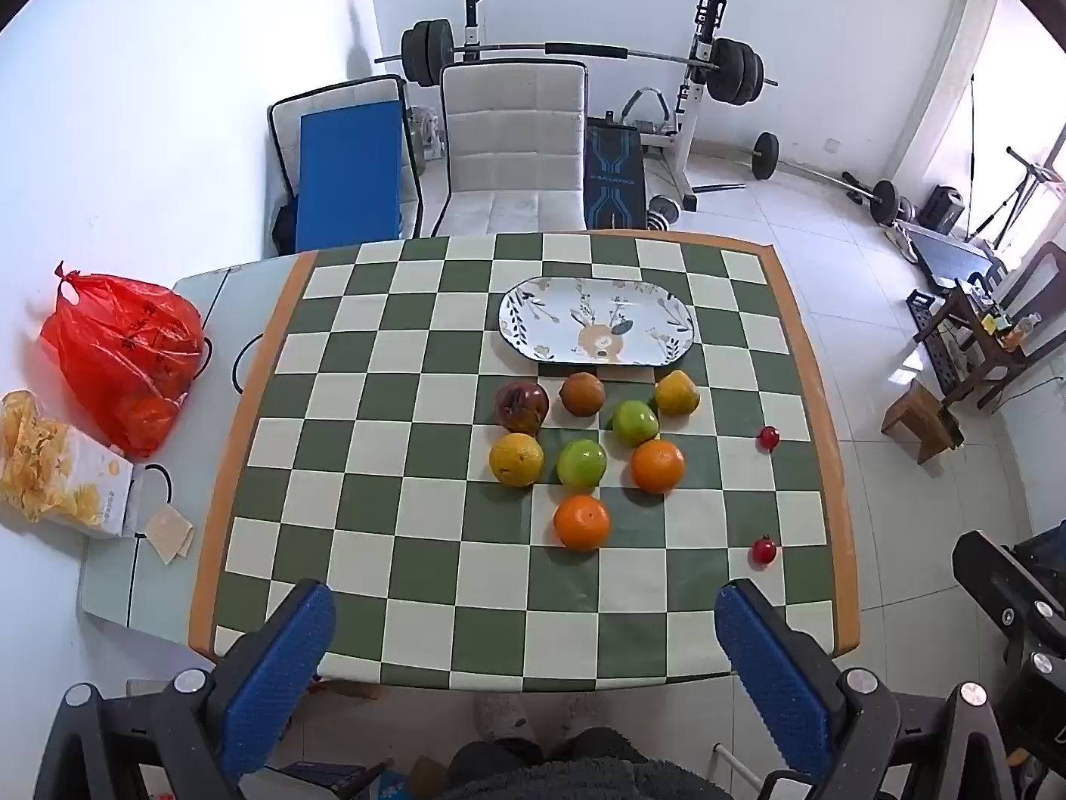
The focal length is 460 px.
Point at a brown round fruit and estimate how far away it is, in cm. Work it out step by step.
Pixel: (582, 394)
Opposite edges: (566, 378), (599, 411)
Size in the image = sqrt((599 - 566)^2 + (411 - 378)^2) = 47 px
Real size: about 5.7 cm
Depth = focal length * real size / size in the image = 460 * 5.7 / 47 = 55.8 cm
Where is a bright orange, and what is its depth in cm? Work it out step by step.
Pixel: (658, 465)
Opposite edges: (643, 490), (669, 442)
Size in the image = sqrt((669 - 643)^2 + (490 - 442)^2) = 55 px
Real size: about 6.5 cm
Depth = focal length * real size / size in the image = 460 * 6.5 / 55 = 54.4 cm
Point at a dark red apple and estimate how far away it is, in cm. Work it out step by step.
Pixel: (520, 404)
Opposite edges: (518, 433), (526, 380)
Size in the image = sqrt((526 - 518)^2 + (433 - 380)^2) = 54 px
Real size: about 6.4 cm
Depth = focal length * real size / size in the image = 460 * 6.4 / 54 = 54.5 cm
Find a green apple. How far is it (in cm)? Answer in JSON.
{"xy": [582, 463], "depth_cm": 52.0}
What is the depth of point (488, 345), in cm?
64.5
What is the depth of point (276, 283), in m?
0.717
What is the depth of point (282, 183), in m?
1.123
